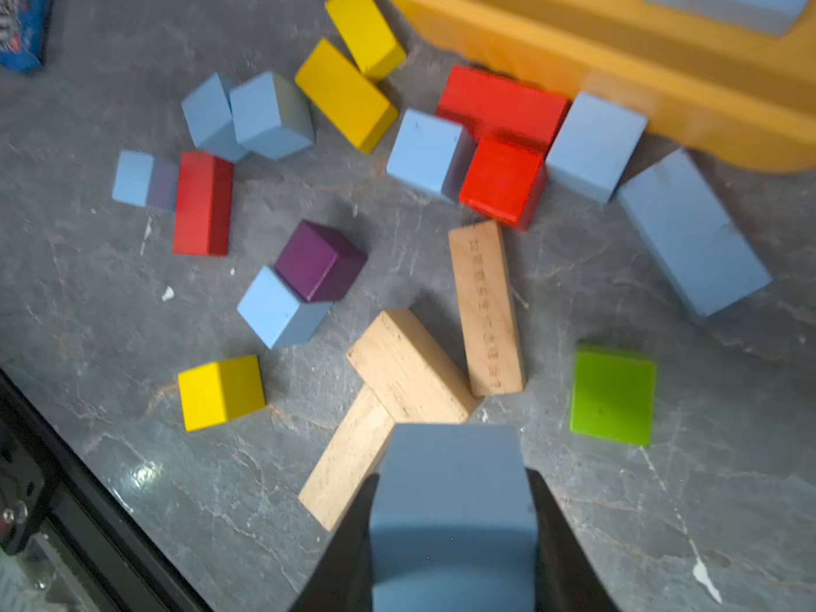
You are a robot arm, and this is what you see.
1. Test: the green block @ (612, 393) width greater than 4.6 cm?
No.
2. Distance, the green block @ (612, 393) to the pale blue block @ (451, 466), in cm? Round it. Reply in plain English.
Approximately 9 cm.
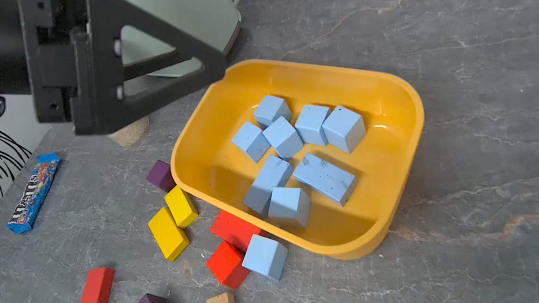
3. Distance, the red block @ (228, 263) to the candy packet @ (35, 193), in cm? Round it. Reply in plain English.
Approximately 43 cm.
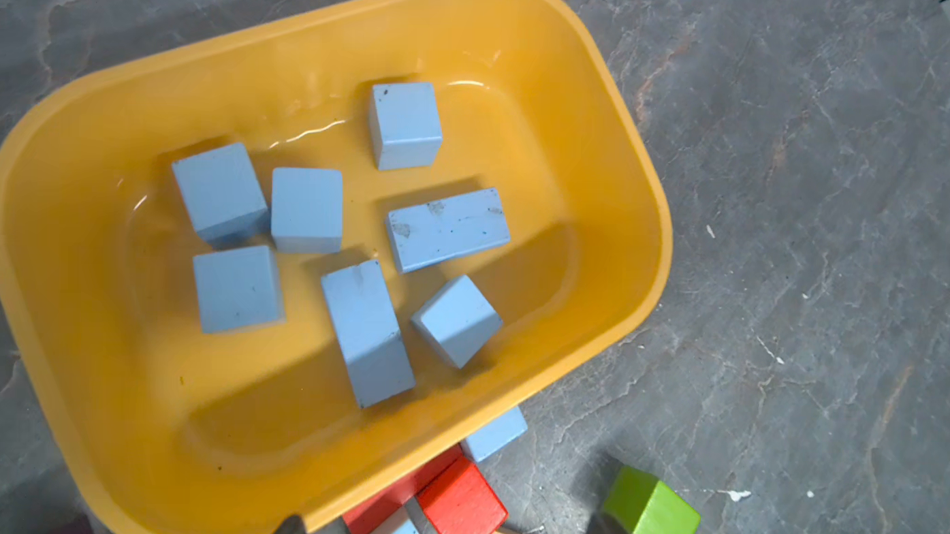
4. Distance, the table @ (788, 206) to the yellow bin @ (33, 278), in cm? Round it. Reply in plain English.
Approximately 41 cm.
